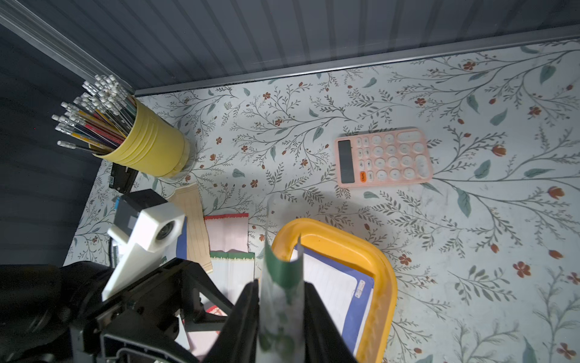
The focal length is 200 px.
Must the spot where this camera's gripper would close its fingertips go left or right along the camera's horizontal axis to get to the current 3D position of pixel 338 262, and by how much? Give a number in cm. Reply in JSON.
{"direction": "right", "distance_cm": 8.8}

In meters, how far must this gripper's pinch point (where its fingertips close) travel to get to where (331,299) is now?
0.244

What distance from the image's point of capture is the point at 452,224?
0.291 meters

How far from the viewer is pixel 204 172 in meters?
0.458

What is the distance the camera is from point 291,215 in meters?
0.368

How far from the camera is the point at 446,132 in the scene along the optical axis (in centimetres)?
32.7

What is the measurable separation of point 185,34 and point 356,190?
1.558 ft

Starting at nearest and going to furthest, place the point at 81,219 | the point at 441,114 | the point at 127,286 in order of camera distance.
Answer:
the point at 127,286 < the point at 441,114 < the point at 81,219

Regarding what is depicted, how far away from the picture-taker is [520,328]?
0.794 ft

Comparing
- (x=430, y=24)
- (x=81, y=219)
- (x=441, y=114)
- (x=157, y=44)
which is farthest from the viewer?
(x=81, y=219)

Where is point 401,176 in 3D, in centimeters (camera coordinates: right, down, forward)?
(18.7, -0.3, 31.9)

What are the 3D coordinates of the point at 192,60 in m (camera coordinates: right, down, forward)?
(-0.225, -0.278, 0.513)

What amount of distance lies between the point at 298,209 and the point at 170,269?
0.710 ft

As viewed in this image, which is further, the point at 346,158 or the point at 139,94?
the point at 139,94

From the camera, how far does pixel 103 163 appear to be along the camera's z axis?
582 mm

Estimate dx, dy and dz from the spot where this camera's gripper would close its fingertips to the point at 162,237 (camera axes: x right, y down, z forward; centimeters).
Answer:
(-10.5, -0.3, 8.2)

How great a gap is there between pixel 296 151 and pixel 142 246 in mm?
293

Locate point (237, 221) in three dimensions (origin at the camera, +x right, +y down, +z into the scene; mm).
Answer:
(-86, 78, 394)

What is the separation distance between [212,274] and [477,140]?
486 mm

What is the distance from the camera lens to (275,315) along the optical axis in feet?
0.236

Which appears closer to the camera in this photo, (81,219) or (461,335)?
(461,335)

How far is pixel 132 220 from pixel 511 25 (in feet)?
2.006

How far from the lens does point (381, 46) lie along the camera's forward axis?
1.357ft

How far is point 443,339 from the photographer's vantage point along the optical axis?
26.0 centimetres

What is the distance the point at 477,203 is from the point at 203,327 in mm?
385

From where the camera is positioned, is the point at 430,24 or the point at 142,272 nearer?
the point at 142,272

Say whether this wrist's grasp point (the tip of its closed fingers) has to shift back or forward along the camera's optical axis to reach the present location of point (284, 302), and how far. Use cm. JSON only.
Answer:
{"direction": "back", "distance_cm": 2.2}
